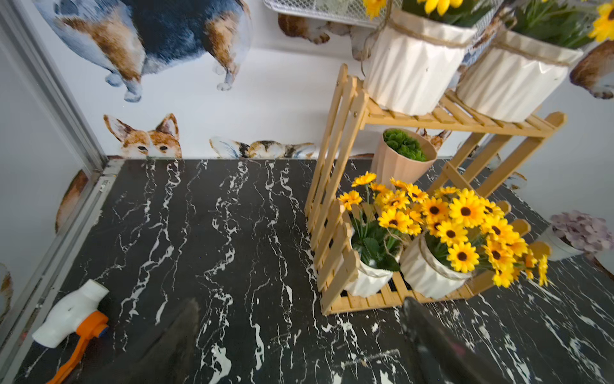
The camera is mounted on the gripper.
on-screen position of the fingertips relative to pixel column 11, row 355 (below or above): above
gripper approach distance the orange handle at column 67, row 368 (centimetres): 7.3
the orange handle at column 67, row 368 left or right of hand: left
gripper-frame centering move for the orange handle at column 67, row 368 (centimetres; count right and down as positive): (-27.5, 20.5)
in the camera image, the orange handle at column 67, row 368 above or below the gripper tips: below
